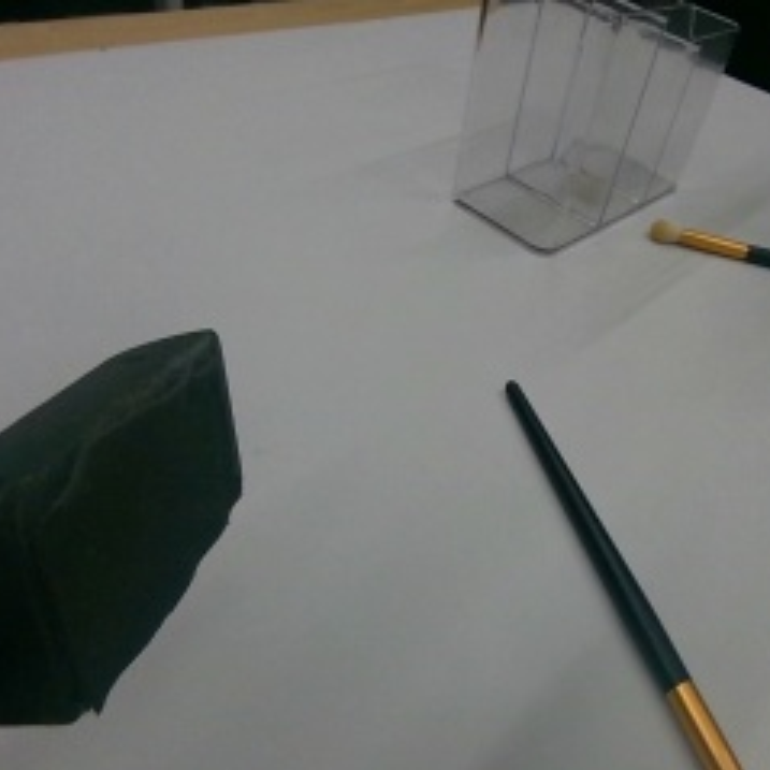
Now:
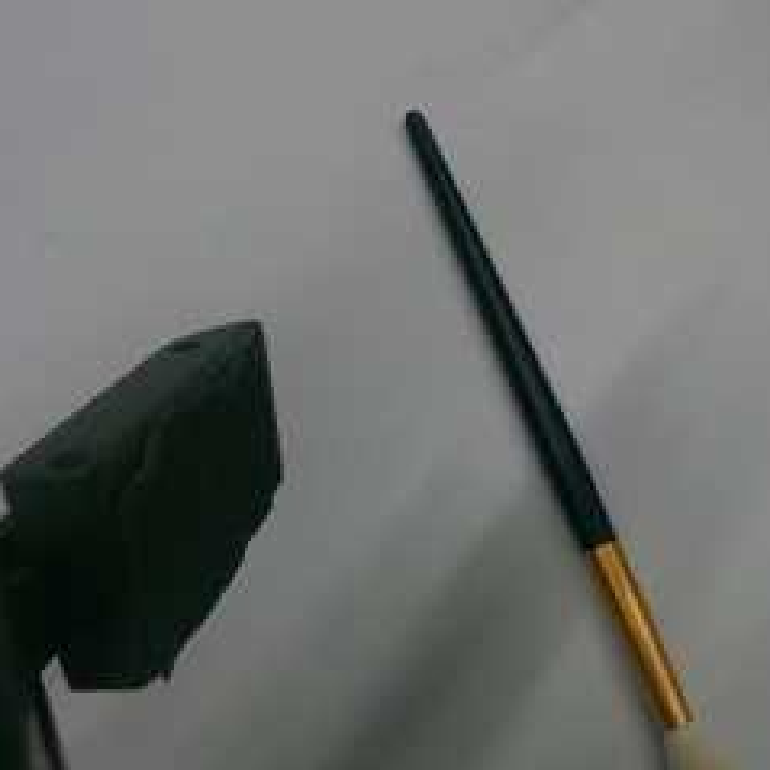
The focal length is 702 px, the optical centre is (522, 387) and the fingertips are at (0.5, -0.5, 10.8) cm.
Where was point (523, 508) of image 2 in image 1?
[601, 649]
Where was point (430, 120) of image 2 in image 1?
[523, 387]
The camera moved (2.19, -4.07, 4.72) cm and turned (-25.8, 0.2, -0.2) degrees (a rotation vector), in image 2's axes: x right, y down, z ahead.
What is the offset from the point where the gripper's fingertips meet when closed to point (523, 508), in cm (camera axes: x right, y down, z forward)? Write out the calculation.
In image 1: (601, 649)
Lens distortion: small
With the camera's turn undone = (601, 649) rotated by (25.8, -0.2, 0.2) degrees = (594, 322)
Shift in y = 322 − 508 = -186 px
Pixels from centre = 322 − 387 = -65 px
Depth = (focal length × move down − pixels from centre × move ahead) / shift = (702 × (-4.07) − (-65) × 4.72) / (-186) = (-2857.14 − (-306.8)) / (-186) = -2550.34 / (-186) = 13.7 cm
Right of the camera = (x − centre x) × depth / focal length = (523 − 522) × 13.7 / 702 = 0.0 cm
Down from the camera = (y − centre y) × depth / focal length = (508 − 387) × 13.7 / 702 = 2.4 cm
Offset = (right, down, depth) − fingertips = (0.0, 2.4, 13.7) − (0.5, -0.5, 10.8) = (-0.5, 2.9, 2.9) cm
If I closed now, would that point be between the fingertips? no
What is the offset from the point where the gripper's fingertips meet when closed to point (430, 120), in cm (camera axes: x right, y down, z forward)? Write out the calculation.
In image 1: (523, 387)
Lens distortion: small
With the camera's turn undone = (523, 387) rotated by (25.8, -0.2, 0.2) degrees = (521, 48)
Shift in x = 521 − 430 = 91 px
Pixels from centre = 521 − 522 = -1 px
Depth = (focal length × move right − pixels from centre × move ahead) / shift = (702 × 2.19 − (-1) × 4.72) / 91 = (1537.38 − (-4.72)) / 91 = 1542.1 / 91 = 16.9 cm
Right of the camera = (x − centre x) × depth / focal length = (430 − 522) × 16.9 / 702 = -2.2 cm
Down from the camera = (y − centre y) × depth / focal length = (120 − 387) × 16.9 / 702 = -6.4 cm
Offset = (right, down, depth) − fingertips = (-2.2, -6.4, 16.9) − (0.5, -0.5, 10.8) = (-2.7, -5.9, 6.1) cm
If I closed now, would that point be between the fingertips? no
